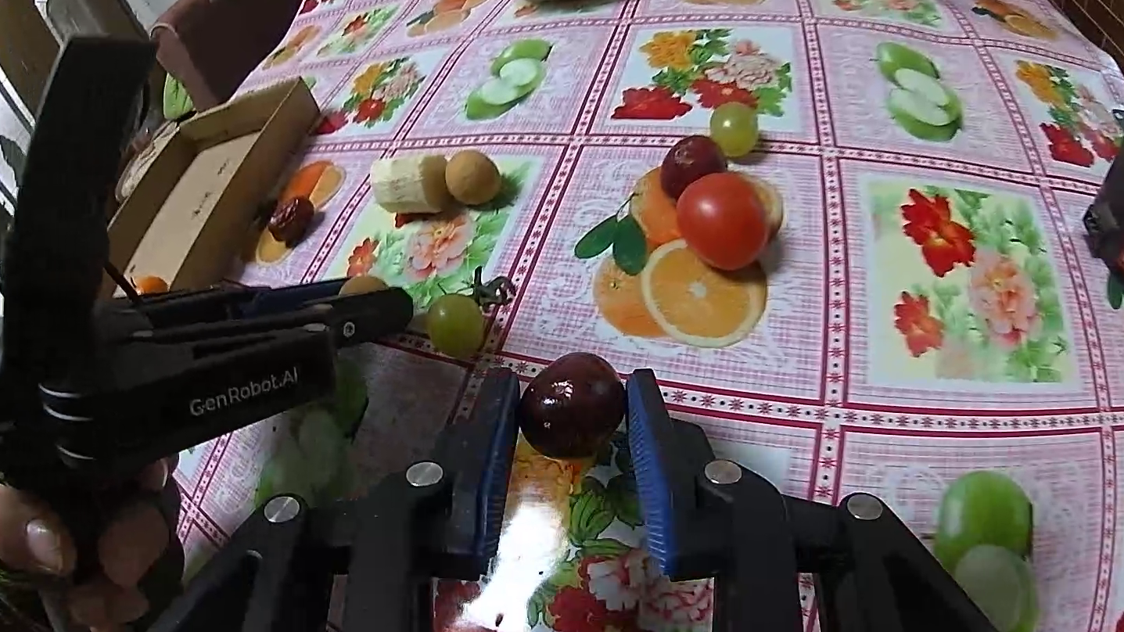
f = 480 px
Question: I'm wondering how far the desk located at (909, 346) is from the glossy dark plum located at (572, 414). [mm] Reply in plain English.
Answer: Just about 118 mm.

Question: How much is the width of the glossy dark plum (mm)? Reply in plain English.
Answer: About 24 mm, judging by the image.

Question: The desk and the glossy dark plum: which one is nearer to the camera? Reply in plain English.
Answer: the glossy dark plum

